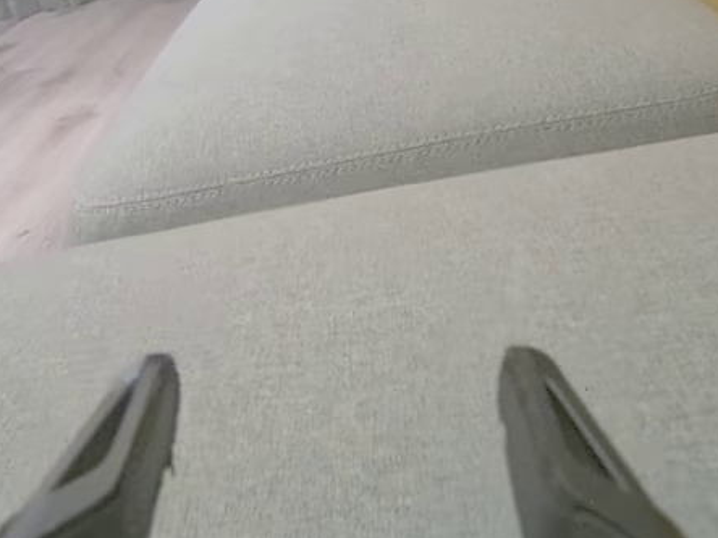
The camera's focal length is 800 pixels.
The distance between the lens and the point at (80, 4) is 355 centimeters.
The vector from the point at (287, 496) to the point at (477, 0) has a length of 59 centimeters.
The image puts the point at (534, 265) at a depth of 30 centimeters.
